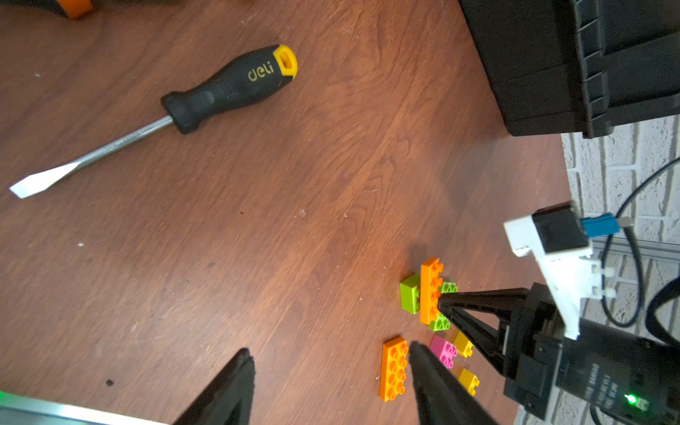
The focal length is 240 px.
[request] The screwdriver at (228,88) is how far from the short green brick at (409,295)? I need it in centimeters. Return JSON.
[reply] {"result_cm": 25.8}
[request] The spot at pixel (598,90) is how far from the spot at pixel (142,399)? I need it in centimeters. Return JSON.
[reply] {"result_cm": 52.3}
[request] The spot at pixel (379,385) is how far from the spot at pixel (492,253)? I need it in centimeters. Return JSON.
[reply] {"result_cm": 28.0}
